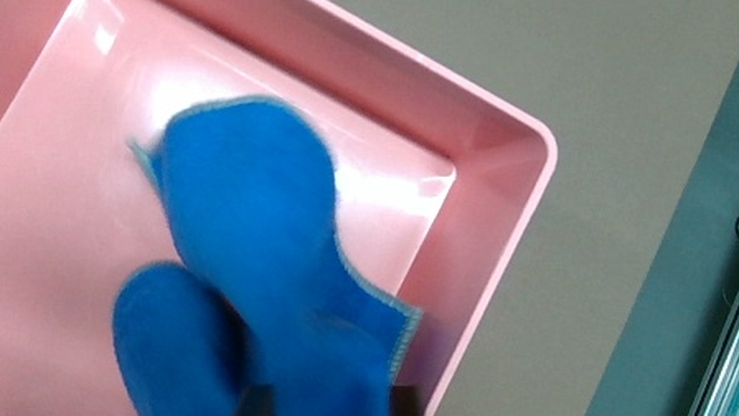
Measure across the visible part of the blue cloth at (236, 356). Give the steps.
Real size ~ 11.3 cm
Edges: (140, 410), (369, 284)
Apparent size = sqrt((369 - 140)**2 + (410 - 284)**2) = 261 px
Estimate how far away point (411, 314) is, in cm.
30.3
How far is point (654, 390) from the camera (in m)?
1.126
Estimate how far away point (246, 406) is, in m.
0.147
